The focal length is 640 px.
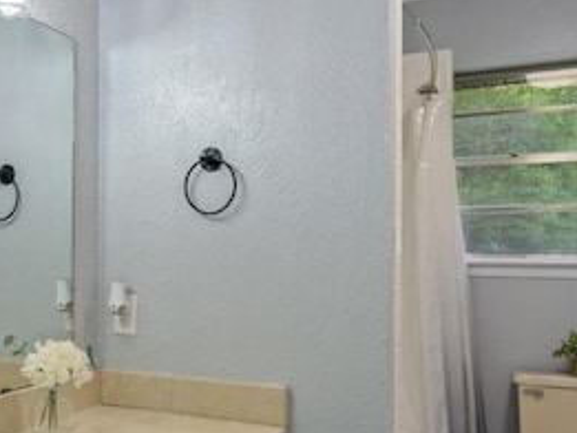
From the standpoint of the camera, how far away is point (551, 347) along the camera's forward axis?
3027mm

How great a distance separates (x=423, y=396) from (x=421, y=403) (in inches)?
1.7

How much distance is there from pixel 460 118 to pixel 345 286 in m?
1.92

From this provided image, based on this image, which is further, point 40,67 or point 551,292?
point 551,292

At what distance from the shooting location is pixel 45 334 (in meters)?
1.68

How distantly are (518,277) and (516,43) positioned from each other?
1.07 metres

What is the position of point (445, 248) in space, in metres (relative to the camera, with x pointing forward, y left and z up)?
(2.91, -0.66, -0.15)

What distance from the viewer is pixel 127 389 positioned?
181 centimetres

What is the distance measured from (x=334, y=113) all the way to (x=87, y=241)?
0.79m

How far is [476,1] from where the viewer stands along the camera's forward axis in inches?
127

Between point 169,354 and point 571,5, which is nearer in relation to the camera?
point 169,354

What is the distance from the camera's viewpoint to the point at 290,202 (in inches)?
67.4

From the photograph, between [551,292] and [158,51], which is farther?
[551,292]

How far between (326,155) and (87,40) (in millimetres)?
801

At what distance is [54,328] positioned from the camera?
1.71 meters

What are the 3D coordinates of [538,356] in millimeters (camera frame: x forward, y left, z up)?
(3037, -1083, -632)

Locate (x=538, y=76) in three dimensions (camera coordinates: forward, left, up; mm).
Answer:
(3217, -1124, 643)

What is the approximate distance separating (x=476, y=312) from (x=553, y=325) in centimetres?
32

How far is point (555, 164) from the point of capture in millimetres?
3184

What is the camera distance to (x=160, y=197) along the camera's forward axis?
182cm

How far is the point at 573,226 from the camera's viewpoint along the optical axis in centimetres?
314
